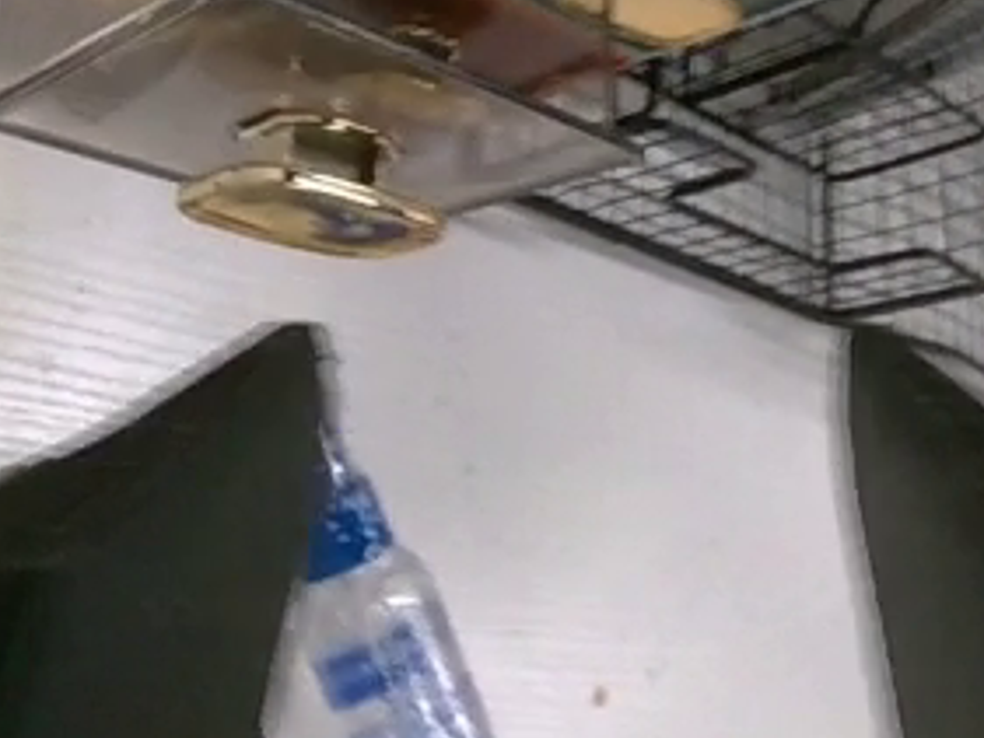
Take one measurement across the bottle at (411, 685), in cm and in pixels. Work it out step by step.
Real span ≈ 3.1 cm
Endpoints: (337, 716), (464, 665)
Span in the image = √((464 − 337)² + (716 − 665)²) = 137 px
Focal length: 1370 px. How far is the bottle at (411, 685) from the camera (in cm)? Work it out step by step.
Distance from the camera = focal length × real span ÷ span in the image = 1370 × 3.1 ÷ 137 = 31.0 cm
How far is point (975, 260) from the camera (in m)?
0.627
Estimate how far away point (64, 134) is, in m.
0.205
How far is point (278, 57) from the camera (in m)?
0.185
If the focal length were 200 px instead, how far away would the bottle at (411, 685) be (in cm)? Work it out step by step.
Distance from the camera = focal length × real span ÷ span in the image = 200 × 3.1 ÷ 137 = 4.5 cm
